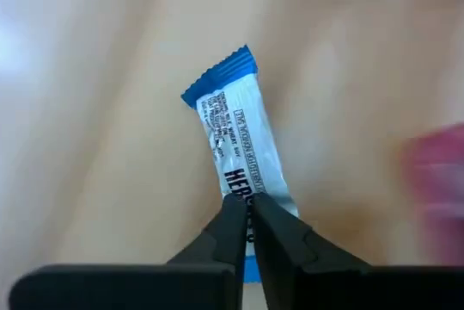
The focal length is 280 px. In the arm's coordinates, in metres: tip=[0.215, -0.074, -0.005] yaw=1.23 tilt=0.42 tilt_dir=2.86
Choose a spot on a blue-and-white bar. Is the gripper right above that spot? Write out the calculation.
Blue-and-white bar: at (241, 129)
Going straight down, the gripper lands at: (248, 204)
Offset right in the picture ≈ -0.003 m
Offset up in the picture ≈ 0.029 m
Picture right, in the arm's axes = (cos(yaw), sin(yaw)) = (cos(1.23), sin(1.23)) = (0.334, 0.942)
Picture up, in the arm's axes = (-sin(yaw), cos(yaw)) = (-0.942, 0.334)
Move = offset right × picture right + offset up × picture up = -0.003 × (0.334, 0.942) + 0.029 × (-0.942, 0.334) = (-0.028, 0.007) m
Target = tip + move = (0.215, -0.074) + (-0.028, 0.007) = (0.187, -0.067) m
Distance to move = √((-0.028)² + 0.007²) = 0.029 m
Lined up (within 0.02 m)? 0.029 ≥ 0.02, so no
